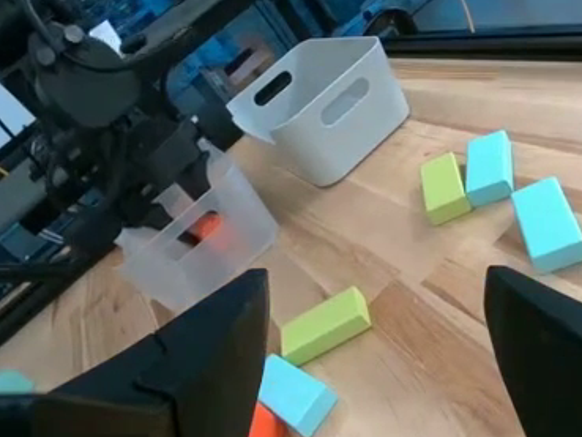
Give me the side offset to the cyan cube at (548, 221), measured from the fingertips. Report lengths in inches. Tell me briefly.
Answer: Probably 4.4 inches to the right.
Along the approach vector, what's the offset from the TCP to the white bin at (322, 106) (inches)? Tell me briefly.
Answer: 14.4 inches or so.
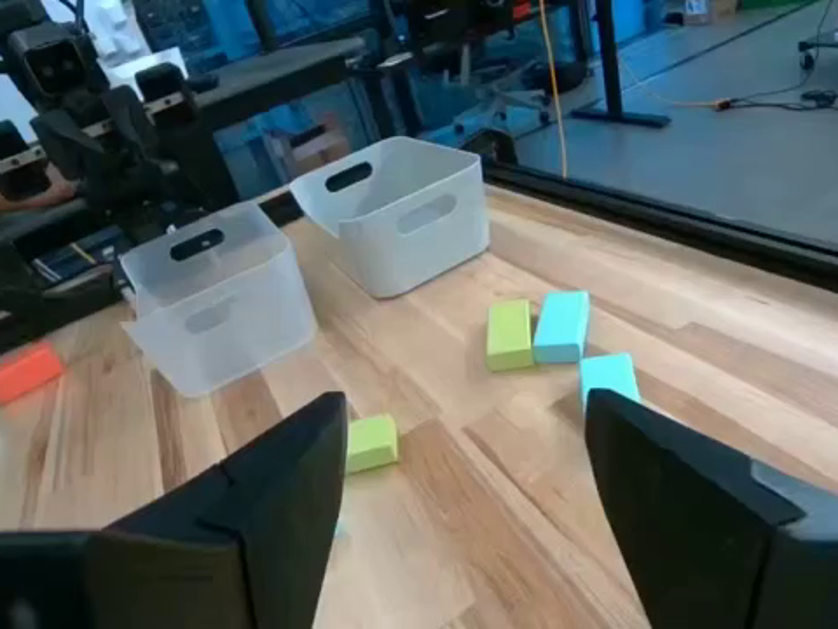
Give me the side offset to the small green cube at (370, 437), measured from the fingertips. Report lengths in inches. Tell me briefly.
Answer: Probably 1.6 inches to the left.
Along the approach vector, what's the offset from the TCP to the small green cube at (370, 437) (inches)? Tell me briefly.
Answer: 7.6 inches or so.
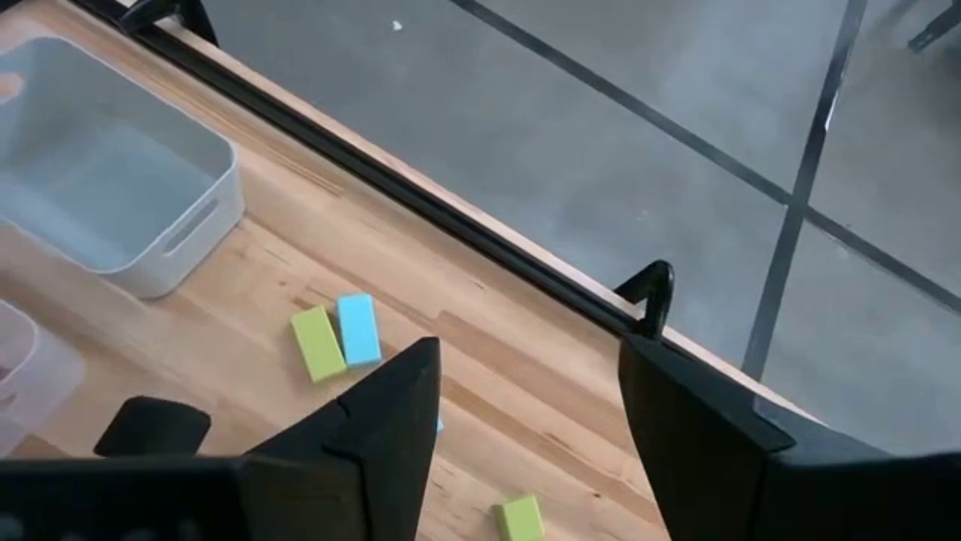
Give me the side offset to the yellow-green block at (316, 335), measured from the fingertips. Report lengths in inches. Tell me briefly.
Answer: Probably 6.3 inches to the left.
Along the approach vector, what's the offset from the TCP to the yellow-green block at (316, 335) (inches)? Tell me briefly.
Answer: 10.8 inches or so.
